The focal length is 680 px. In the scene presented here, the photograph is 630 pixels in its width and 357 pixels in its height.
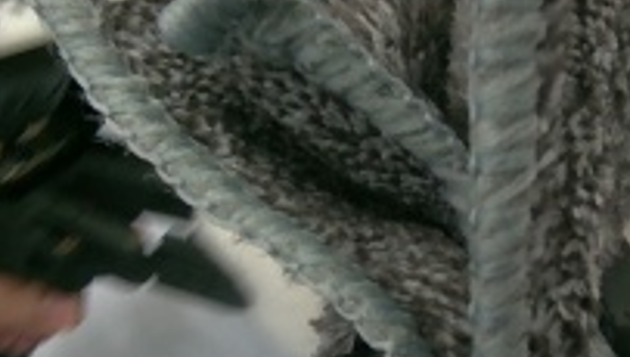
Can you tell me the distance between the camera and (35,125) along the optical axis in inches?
11.23

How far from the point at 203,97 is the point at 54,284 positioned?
0.634ft

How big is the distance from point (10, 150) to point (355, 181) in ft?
0.746

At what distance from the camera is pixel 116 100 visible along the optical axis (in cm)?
8.1

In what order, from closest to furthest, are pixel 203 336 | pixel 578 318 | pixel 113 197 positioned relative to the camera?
pixel 578 318
pixel 113 197
pixel 203 336

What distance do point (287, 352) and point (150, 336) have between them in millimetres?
101

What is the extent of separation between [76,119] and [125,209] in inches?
1.60

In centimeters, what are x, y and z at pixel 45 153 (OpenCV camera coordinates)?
(-10.0, -0.9, 28.3)

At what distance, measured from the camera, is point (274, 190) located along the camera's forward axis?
7.8 centimetres

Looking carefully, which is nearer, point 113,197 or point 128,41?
point 128,41

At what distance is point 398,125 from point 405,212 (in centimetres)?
1.2

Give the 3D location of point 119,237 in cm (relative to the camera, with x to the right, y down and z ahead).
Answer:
(-6.7, 2.1, 25.4)

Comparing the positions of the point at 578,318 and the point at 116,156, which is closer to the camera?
the point at 578,318

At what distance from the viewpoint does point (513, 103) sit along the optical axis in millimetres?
63

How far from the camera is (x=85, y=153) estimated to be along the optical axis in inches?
11.71

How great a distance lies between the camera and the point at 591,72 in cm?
7.1

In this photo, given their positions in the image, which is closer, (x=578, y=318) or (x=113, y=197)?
(x=578, y=318)

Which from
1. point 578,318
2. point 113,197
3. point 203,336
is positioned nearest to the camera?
point 578,318

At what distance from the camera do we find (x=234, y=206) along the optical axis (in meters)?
0.076

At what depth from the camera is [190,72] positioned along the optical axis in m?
0.082

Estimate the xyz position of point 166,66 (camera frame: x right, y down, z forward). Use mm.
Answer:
(-16, -12, 83)

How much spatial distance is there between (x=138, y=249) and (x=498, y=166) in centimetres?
20.7

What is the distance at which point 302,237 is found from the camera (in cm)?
7.5
